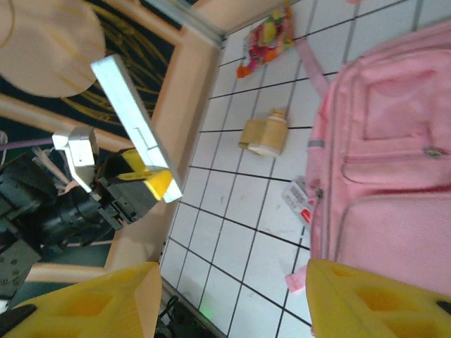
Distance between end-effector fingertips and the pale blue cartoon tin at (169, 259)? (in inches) pale blue cartoon tin not found
